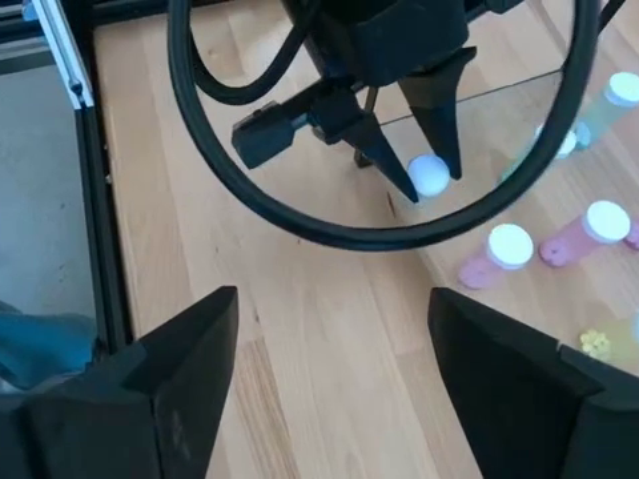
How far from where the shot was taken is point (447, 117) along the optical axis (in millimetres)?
257

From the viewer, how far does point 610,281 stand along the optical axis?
0.323 m

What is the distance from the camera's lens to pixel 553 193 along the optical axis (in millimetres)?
381

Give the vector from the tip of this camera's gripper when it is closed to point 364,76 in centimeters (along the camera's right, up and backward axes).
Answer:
(1.5, 9.3, -9.0)

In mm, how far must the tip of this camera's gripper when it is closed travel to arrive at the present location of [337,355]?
238

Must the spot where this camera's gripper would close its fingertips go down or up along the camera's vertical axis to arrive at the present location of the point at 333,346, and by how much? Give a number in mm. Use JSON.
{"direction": "down", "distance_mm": 65}

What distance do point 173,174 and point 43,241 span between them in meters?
0.984

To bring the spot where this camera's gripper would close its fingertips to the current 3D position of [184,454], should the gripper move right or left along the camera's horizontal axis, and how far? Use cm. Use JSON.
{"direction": "left", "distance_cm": 2.7}

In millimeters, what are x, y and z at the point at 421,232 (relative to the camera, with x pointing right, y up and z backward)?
(34, 2, -148)

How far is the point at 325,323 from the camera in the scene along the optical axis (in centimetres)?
34.6

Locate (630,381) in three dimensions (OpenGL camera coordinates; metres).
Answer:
(0.047, -0.021, -0.067)

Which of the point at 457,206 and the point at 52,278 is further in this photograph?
the point at 52,278

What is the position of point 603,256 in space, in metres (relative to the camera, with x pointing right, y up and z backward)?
(0.213, -0.013, -0.333)

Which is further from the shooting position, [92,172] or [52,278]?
[52,278]

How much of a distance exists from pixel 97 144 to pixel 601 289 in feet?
1.429

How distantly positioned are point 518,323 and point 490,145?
0.312 meters

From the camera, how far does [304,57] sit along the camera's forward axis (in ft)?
1.481

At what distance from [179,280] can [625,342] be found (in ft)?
1.070

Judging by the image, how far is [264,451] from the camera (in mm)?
309

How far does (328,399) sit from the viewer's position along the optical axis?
0.324 meters

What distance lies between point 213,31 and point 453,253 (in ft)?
1.125

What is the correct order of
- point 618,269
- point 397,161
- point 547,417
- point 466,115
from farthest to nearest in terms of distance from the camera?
point 466,115 > point 618,269 > point 397,161 > point 547,417

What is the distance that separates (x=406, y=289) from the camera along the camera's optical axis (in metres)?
0.360

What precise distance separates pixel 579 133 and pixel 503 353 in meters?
0.367

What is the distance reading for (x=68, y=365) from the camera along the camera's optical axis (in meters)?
0.313

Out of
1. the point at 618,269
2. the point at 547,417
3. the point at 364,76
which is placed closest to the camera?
the point at 547,417

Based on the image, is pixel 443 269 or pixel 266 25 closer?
pixel 443 269
